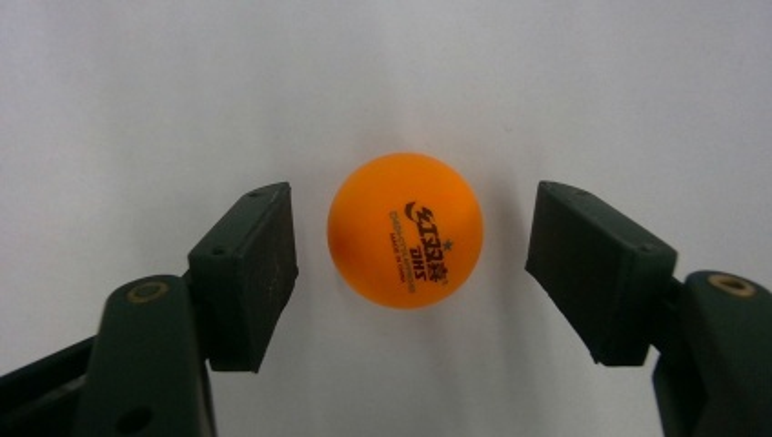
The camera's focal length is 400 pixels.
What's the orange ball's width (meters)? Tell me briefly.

Around 0.037 m across.

